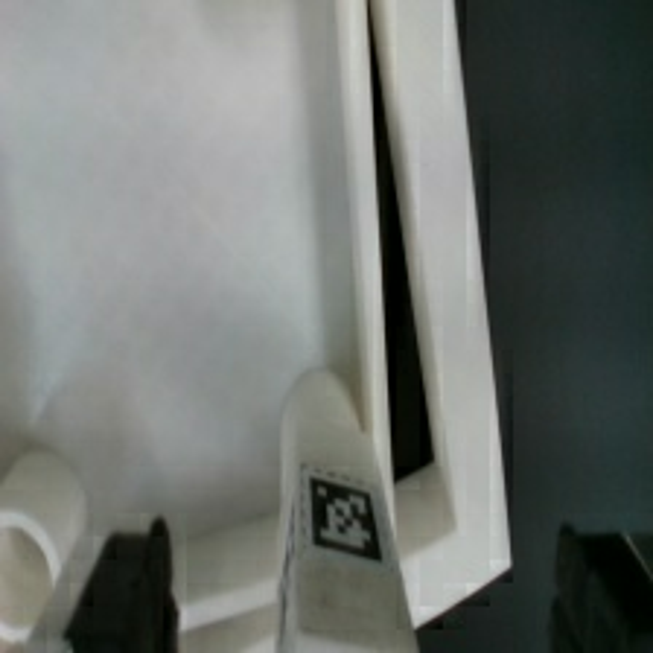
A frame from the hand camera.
Prompt: Tell me: the leg at <345, 520> or the round socket at <36, 526>, which is nearer the camera?
Response: the leg

Prompt: What distance is point <575, 208> from the camera at? A rough figure will do.
Response: 19 cm

Prompt: Would you say point <578, 188> or point <158, 39> is farther from the camera?
Response: point <578, 188>

Prompt: What's the camera's distance to point <333, 342>? A rough figure will do.
Response: 19 cm

Prompt: From this vantage point, how far off is point <298, 211>? A rough figure will do.
Response: 18 cm

Prompt: I'd like the distance from the camera to point <377, 199>. A rough figure will do.
Response: 18 cm

Prompt: How much distance separates the camera from point <123, 88>? A rough figure will do.
Response: 17 cm

